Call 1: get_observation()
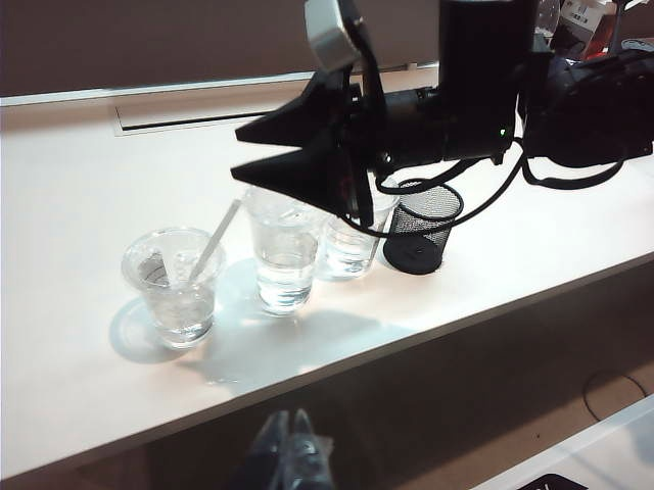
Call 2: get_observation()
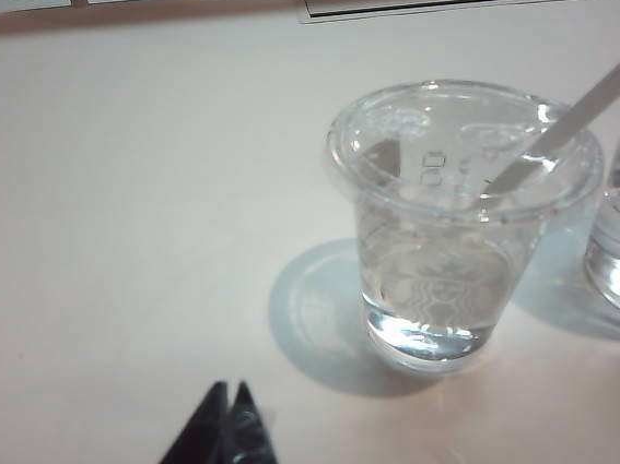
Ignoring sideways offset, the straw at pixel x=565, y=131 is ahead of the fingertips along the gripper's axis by 9.3 centimetres.
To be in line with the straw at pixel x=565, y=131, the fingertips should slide 10.3 centimetres right.
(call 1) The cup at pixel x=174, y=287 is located 36.3 centimetres from the end effector's fingertips.
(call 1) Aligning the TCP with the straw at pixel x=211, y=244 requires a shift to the left.
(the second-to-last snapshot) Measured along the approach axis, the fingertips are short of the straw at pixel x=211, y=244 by 33.2 centimetres.
